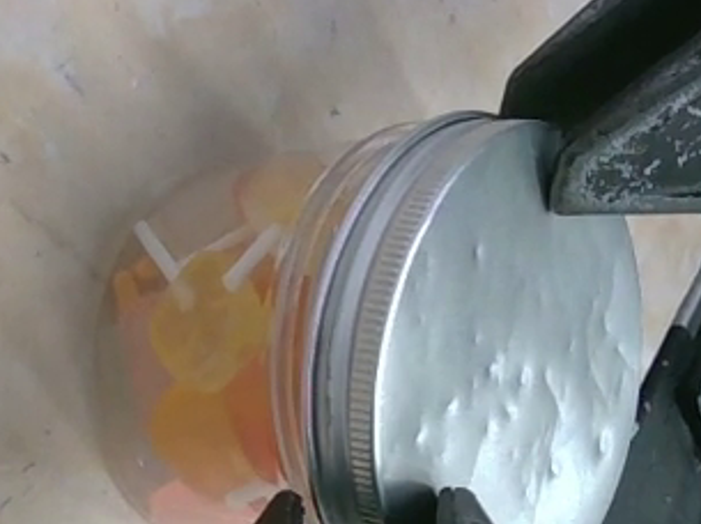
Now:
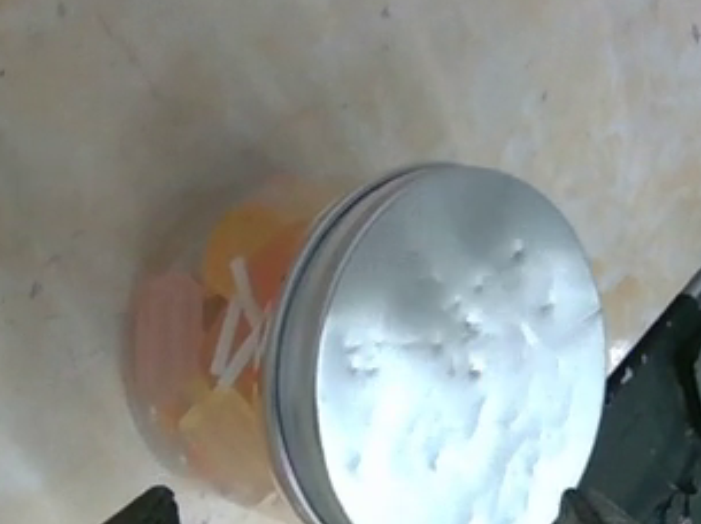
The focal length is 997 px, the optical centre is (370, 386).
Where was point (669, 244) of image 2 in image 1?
[654, 279]
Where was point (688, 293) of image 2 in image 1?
[678, 323]
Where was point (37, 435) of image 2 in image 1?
out of view
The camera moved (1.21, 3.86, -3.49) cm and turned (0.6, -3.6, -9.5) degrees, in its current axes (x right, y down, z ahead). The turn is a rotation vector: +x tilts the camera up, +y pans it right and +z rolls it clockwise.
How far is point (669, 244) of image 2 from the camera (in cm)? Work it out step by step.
Match in image 1: (654, 279)
Lens distortion: small
Corrected for the turn = (654, 279) rotated by (-0.6, 3.6, 9.5) degrees = (736, 342)
Parallax in y = 342 - 244 = 98 px
Pixels from centre = 342 - 386 = -44 px
Depth = (focal length * move down - pixels from centre * move ahead) / parallax = (997 * 3.86 - (-44) * (-3.49)) / 98 = (3848.42 - 153.56) / 98 = 3694.86 / 98 = 37.7 cm
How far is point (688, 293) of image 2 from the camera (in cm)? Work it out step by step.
Match in image 1: (678, 323)
Lens distortion: small
Corrected for the turn = (678, 323) rotated by (-0.6, 3.6, 9.5) degrees = (753, 390)
Parallax in y = 390 - 293 = 97 px
Pixels from centre = 390 - 386 = 4 px
Depth = (focal length * move down - pixels from centre * move ahead) / parallax = (997 * 3.86 - 4 * (-3.49)) / 97 = (3848.42 - (-13.96)) / 97 = 3862.38 / 97 = 39.8 cm
